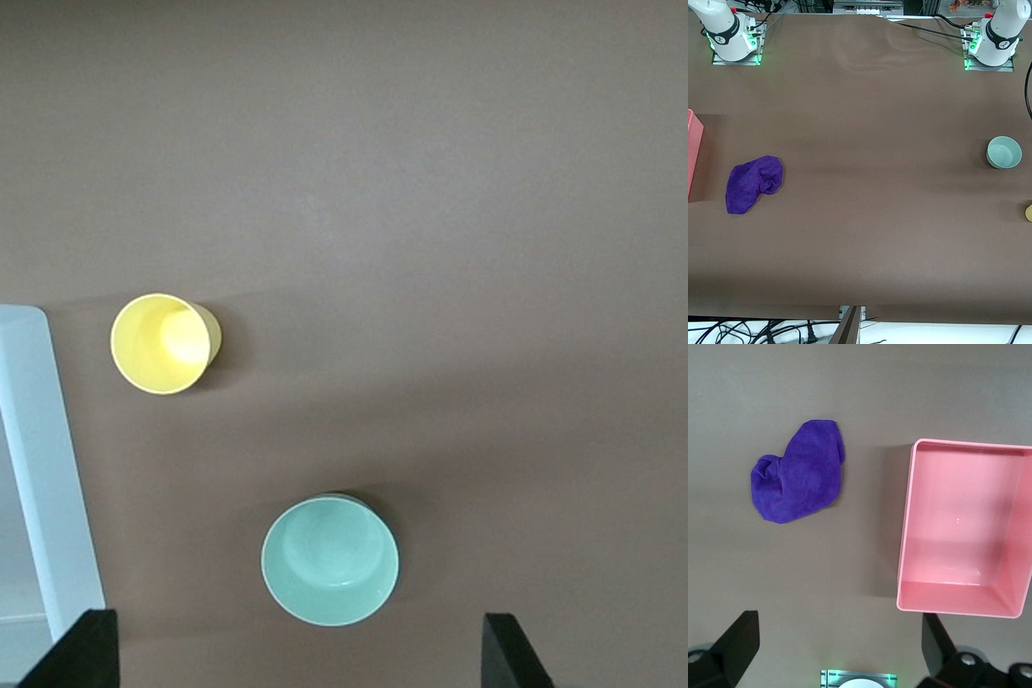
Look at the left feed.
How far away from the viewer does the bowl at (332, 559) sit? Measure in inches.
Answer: About 22.9 inches.
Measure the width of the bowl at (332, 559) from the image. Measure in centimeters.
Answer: Close to 12.0 centimeters.
